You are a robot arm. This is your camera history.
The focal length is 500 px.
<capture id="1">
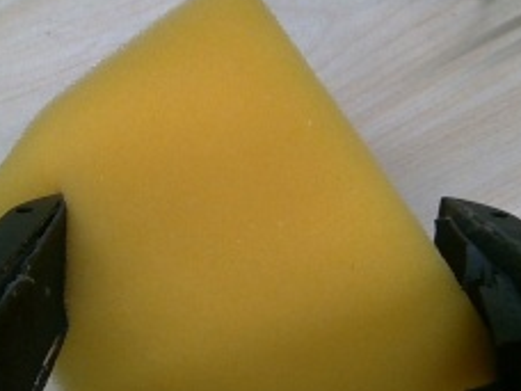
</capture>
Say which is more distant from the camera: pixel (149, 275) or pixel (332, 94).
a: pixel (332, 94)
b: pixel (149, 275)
a

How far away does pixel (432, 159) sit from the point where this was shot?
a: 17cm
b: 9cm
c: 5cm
a

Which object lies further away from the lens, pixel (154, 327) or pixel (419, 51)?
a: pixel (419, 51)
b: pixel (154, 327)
a

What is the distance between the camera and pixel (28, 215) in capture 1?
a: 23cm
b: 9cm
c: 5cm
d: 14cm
b

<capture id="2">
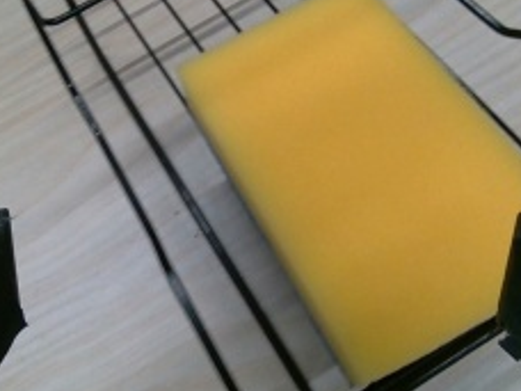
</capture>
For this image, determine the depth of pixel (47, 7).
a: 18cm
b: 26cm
b

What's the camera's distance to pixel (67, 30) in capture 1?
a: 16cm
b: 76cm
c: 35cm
a

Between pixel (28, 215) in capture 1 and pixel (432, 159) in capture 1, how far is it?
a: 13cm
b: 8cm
a

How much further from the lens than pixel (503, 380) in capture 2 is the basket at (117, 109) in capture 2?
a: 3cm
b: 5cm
b

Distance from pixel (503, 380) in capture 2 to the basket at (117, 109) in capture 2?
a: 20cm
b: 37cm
a

